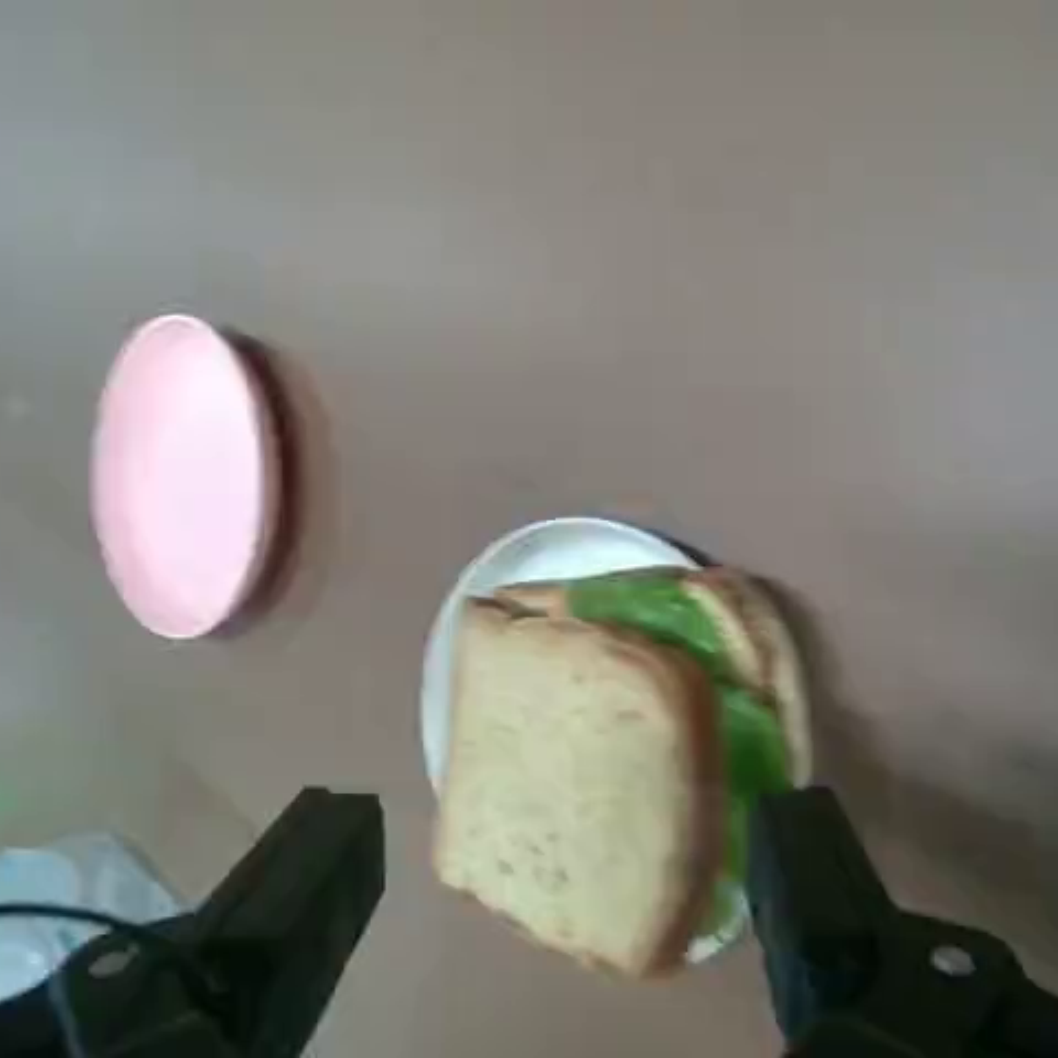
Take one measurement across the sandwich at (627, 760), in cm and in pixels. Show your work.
Physical size ≈ 13.0 cm
Edge pixels: (604, 966), (649, 569)
Apparent size = sqrt((649 - 604)^2 + (966 - 569)^2) = 400 px
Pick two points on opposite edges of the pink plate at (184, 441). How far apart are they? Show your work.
Physical size ≈ 19.6 cm
Edge pixels: (186, 316), (186, 638)
Apparent size = 638 - 316 = 322 px
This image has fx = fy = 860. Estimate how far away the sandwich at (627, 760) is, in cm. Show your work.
Distance = focal length * physical size / apparent size = 860 * 13.0 / 400 = 27.9 cm
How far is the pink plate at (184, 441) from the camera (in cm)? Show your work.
Distance = focal length * physical size / apparent size = 860 * 19.6 / 322 = 52.3 cm
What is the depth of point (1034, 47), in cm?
26.2
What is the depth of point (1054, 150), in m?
0.260
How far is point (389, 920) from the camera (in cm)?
45.7
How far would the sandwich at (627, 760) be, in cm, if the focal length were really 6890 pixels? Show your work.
Distance = focal length * physical size / apparent size = 6890 * 13.0 / 400 = 223.9 cm
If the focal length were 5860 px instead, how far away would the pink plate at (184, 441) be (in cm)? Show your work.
Distance = focal length * physical size / apparent size = 5860 * 19.6 / 322 = 356.7 cm
